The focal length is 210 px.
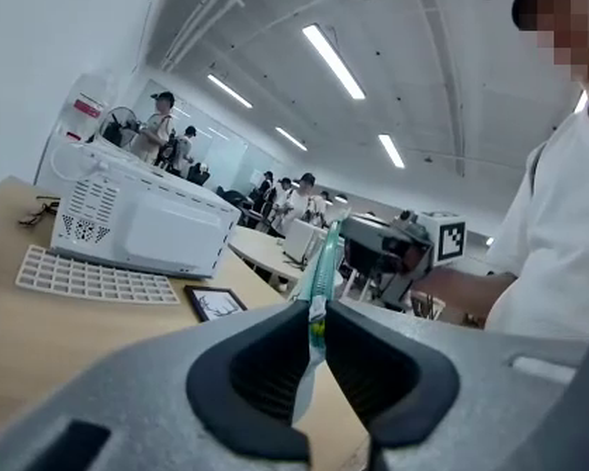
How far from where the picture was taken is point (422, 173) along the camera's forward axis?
448.1cm

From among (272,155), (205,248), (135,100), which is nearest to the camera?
(205,248)

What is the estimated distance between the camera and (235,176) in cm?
549.4

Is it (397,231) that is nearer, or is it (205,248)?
(397,231)

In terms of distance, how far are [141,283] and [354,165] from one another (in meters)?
5.789

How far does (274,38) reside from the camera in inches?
107.14

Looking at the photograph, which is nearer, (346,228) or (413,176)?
(346,228)

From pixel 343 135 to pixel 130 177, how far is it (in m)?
5.909

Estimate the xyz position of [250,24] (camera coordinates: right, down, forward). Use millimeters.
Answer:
(-861, -3551, 2541)

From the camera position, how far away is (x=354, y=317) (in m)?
0.092

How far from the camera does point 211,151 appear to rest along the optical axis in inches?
195.56

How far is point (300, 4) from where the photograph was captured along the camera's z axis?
1.862 m

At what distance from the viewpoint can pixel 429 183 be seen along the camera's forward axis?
4.390 meters

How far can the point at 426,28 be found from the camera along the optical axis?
1310mm

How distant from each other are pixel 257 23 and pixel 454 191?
5.371m

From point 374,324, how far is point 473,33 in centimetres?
295.0

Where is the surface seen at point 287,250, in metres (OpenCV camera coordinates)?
(-0.052, 0.115, 1.577)

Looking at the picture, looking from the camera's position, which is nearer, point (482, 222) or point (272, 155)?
point (482, 222)

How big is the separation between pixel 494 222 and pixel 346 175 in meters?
3.903

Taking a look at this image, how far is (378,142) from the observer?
480.4cm

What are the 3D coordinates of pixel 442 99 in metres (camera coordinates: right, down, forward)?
(2.342, -2.101, 2.438)

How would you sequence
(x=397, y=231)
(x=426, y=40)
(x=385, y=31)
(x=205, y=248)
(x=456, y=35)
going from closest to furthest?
(x=397, y=231) → (x=205, y=248) → (x=456, y=35) → (x=426, y=40) → (x=385, y=31)

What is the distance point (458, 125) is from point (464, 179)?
1.962 meters
